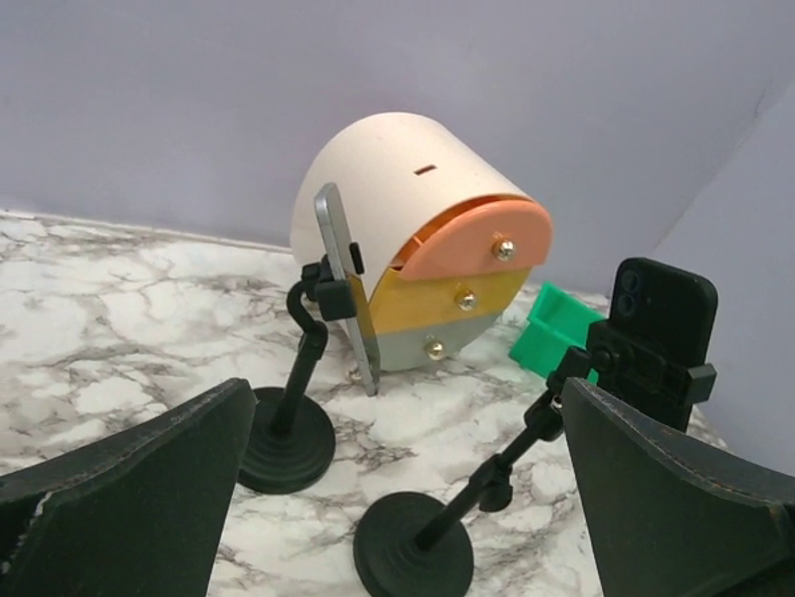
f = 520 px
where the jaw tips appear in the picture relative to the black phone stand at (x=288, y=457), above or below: above
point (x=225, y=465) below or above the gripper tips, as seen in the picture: below
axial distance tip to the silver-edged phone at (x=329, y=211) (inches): 7.2
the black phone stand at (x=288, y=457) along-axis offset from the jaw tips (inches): 5.1
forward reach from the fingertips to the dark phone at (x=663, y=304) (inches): 5.6
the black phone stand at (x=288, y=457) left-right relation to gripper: left
